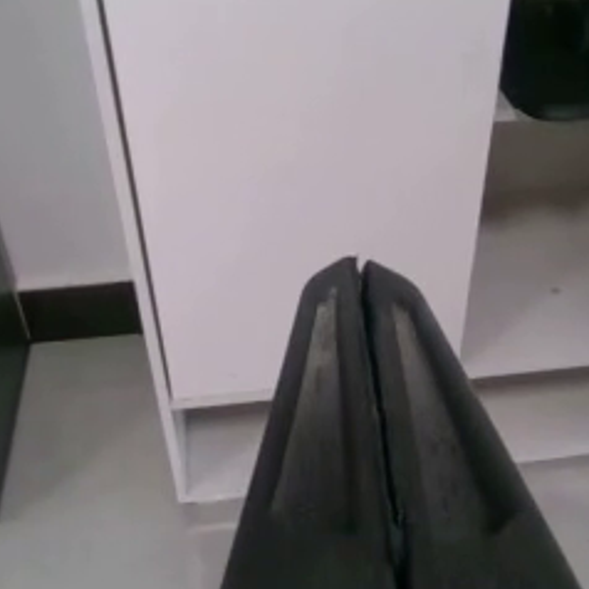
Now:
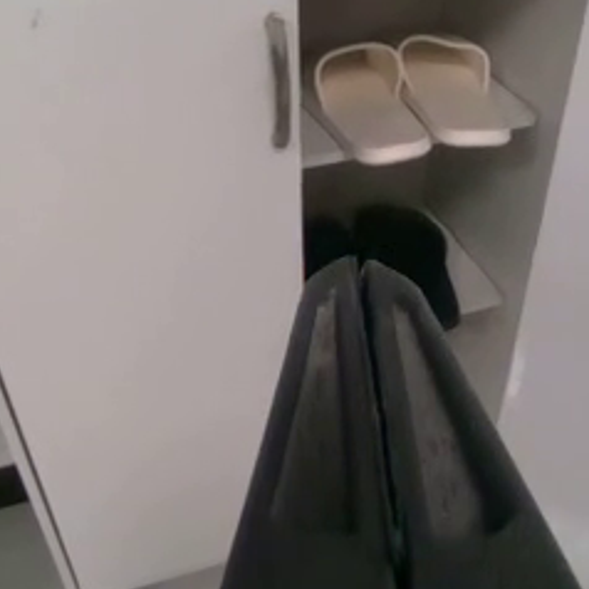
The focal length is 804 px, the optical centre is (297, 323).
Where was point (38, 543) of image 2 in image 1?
[134, 376]
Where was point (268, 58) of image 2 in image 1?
out of view
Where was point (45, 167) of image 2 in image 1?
out of view
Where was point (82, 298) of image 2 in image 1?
out of view
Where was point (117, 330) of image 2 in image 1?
out of view
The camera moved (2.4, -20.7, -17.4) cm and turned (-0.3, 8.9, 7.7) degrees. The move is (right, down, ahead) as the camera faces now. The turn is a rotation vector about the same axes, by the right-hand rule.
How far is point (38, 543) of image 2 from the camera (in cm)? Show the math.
In image 1: (134, 376)
Lens distortion: small
Corrected for the turn = (134, 376) rotated by (0.3, -8.9, -7.7) degrees = (8, 405)
Parallax in y = 405 - 543 = -138 px
Pixels from centre = 405 - 323 = 82 px
Depth = (focal length * move down - pixels from centre * move ahead) / parallax = (804 * (-20.7) - 82 * (-17.4)) / (-138) = (-16642.8 - (-1426.8)) / (-138) = -15216 / (-138) = 110.3 cm
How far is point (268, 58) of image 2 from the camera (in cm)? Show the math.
In image 1: out of view, so can't triangulate
Estimated depth ≈ 55.1 cm
